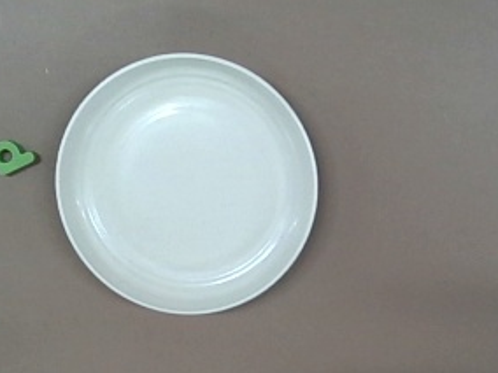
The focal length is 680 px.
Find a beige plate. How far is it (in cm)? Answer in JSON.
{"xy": [188, 182], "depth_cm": 53.4}
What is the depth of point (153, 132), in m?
0.524
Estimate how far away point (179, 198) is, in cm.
53.7
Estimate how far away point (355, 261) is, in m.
0.552
